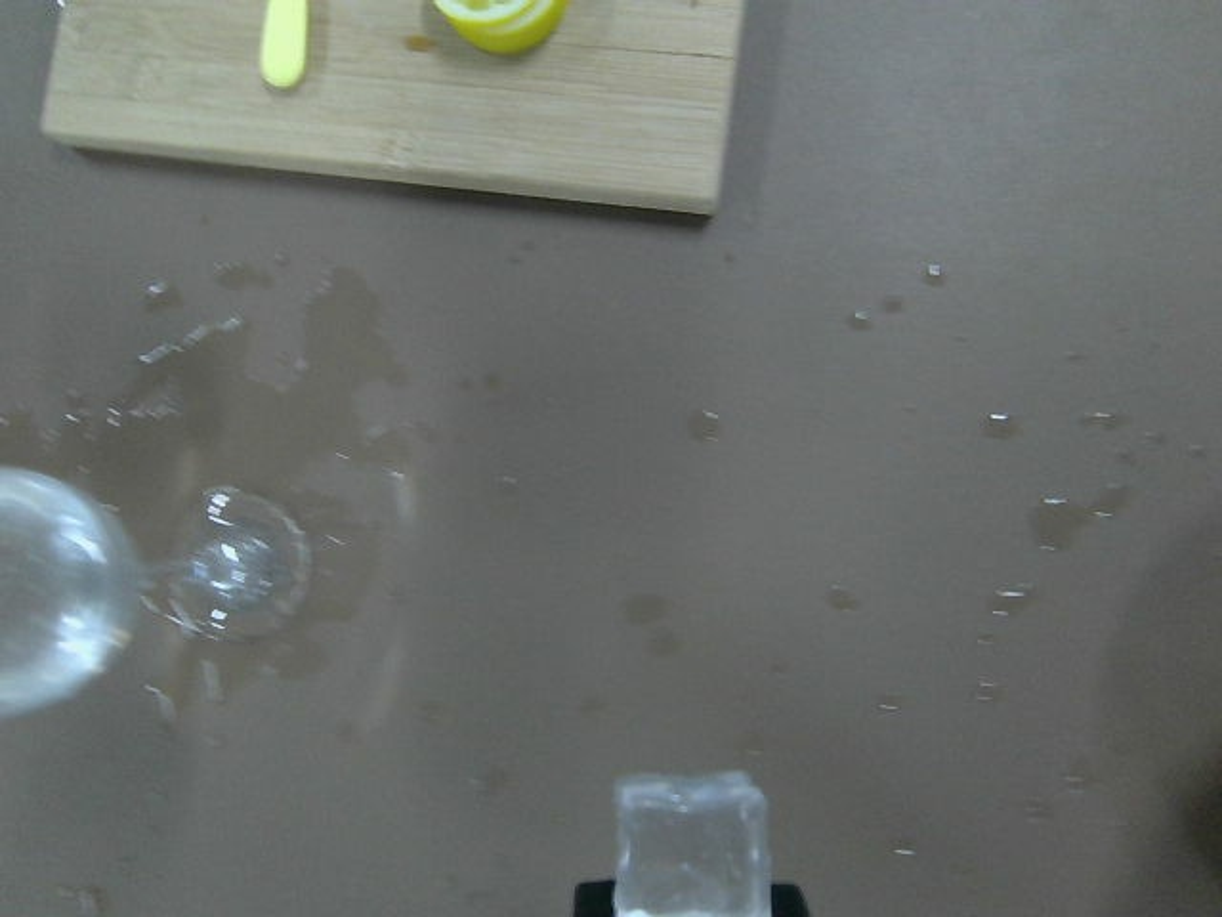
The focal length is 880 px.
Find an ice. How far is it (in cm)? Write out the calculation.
Pixel: (694, 831)
Opposite edges: (619, 844), (766, 844)
Apparent span = 766 - 619 = 147 px
Physical span ~ 2.3 cm
Depth = focal length * physical span / apparent span = 880 * 2.3 / 147 = 13.8 cm
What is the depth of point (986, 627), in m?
0.366
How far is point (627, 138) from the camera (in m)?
0.386
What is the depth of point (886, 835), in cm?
36.6
